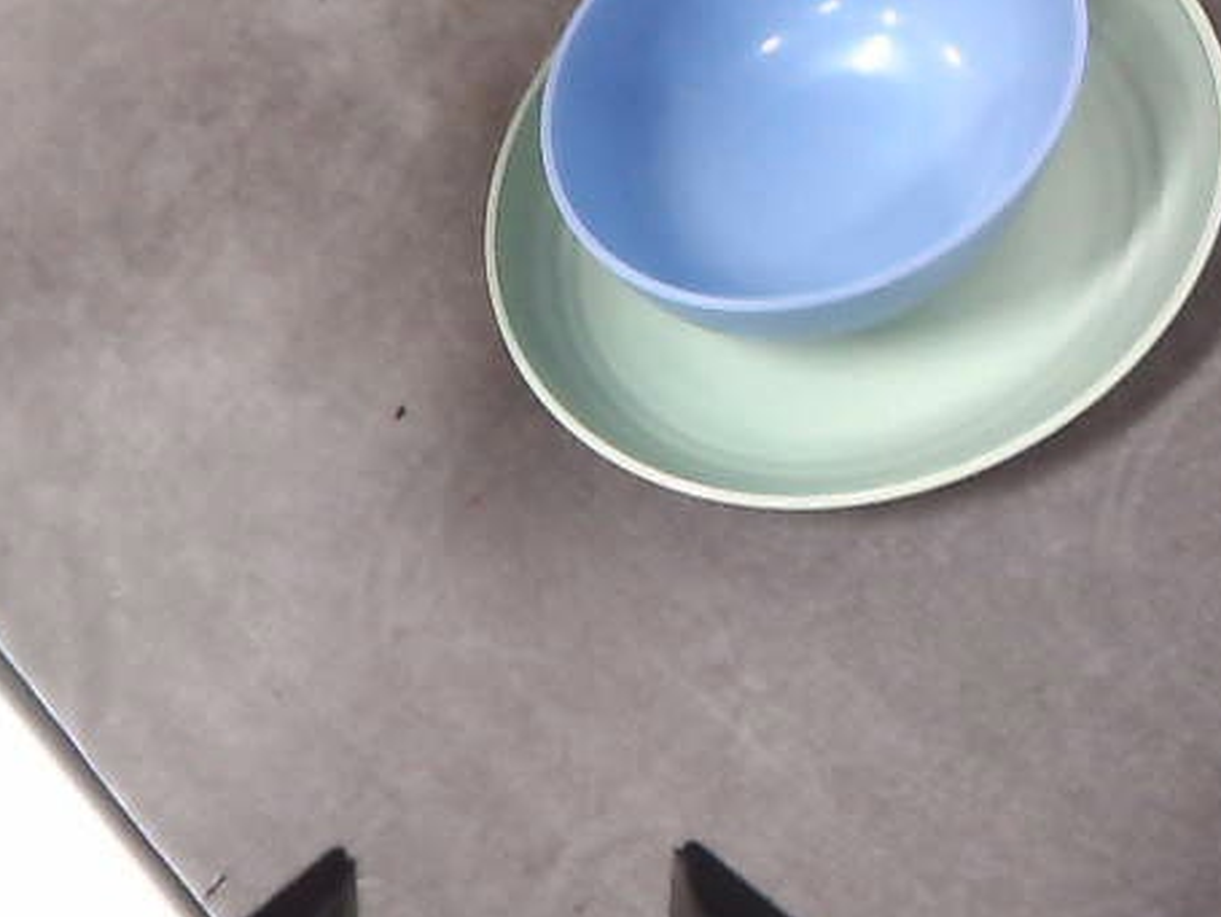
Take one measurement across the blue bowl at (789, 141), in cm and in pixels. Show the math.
Physical size ≈ 12.9 cm
Edge pixels: (544, 145), (1055, 145)
Size in the image = 1055 − 544 = 511 px
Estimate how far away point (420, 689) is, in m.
0.36
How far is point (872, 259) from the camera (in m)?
0.34
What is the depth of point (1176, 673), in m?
0.29
